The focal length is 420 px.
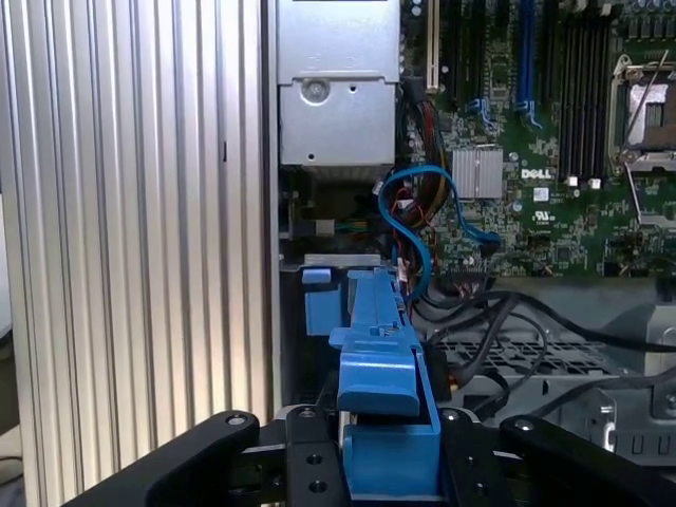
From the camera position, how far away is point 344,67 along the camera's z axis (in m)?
0.22

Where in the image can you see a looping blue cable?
(426, 170)

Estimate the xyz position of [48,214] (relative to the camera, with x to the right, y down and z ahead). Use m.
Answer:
(-0.275, -0.042, 0.394)

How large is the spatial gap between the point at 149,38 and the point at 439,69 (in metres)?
0.26

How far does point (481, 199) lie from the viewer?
1.216 ft

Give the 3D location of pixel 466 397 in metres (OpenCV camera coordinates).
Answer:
(0.096, 0.103, 0.309)

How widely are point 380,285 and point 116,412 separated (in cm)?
34.4

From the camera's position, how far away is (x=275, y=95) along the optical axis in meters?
0.22

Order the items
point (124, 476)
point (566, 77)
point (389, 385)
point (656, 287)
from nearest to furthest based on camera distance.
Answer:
point (124, 476) → point (389, 385) → point (566, 77) → point (656, 287)

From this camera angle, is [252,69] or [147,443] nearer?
[252,69]

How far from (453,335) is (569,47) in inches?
10.66

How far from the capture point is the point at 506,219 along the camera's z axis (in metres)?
0.37

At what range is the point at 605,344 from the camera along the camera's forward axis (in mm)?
349

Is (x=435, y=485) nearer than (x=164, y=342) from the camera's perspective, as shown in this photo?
Yes

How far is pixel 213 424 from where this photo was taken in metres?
0.11

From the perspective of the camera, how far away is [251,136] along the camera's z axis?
38.7 centimetres

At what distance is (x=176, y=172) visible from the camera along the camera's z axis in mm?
389

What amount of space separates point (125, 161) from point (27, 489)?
346mm
